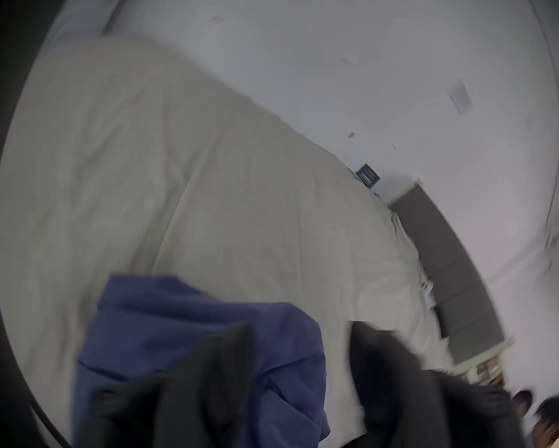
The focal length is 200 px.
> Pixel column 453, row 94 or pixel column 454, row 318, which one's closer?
pixel column 454, row 318
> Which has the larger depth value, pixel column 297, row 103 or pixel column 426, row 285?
pixel column 297, row 103
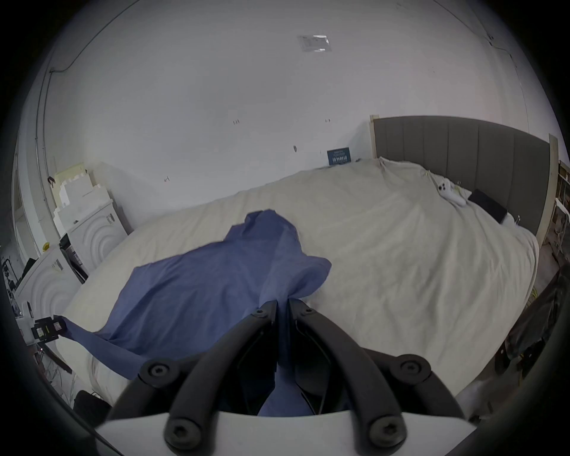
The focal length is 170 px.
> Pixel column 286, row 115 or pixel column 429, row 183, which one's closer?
pixel column 429, row 183
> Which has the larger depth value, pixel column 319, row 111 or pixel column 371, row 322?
pixel column 319, row 111
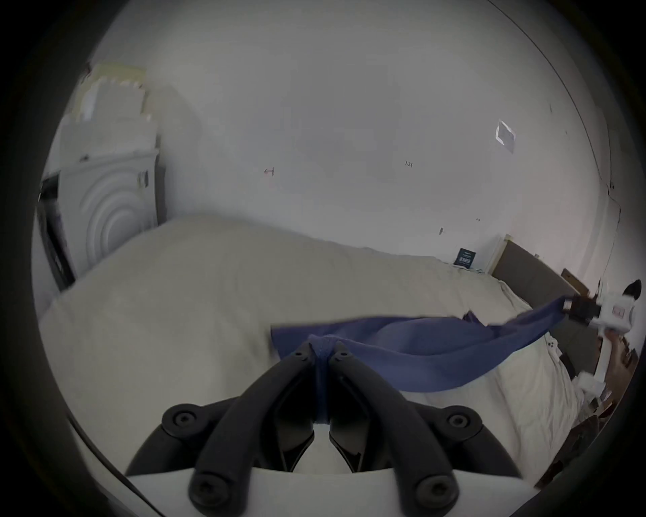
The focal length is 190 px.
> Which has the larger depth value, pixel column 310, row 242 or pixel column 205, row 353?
pixel column 310, row 242
